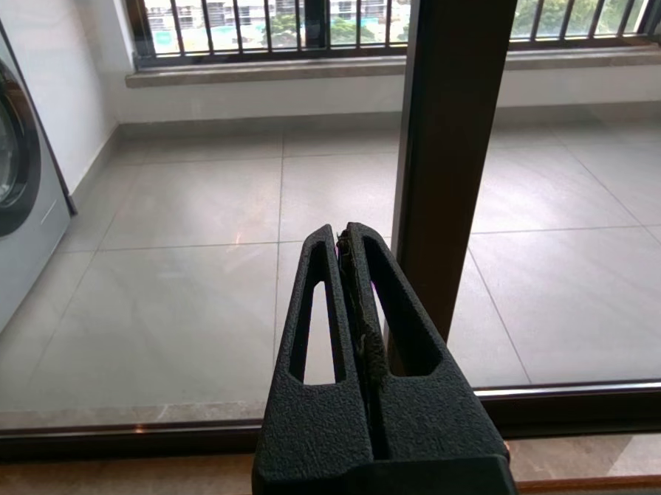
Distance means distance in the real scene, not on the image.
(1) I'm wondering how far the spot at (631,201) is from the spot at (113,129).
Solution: 1.8 m
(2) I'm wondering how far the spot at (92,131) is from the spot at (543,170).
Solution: 1.6 m
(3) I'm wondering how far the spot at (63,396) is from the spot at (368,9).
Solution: 1.7 m
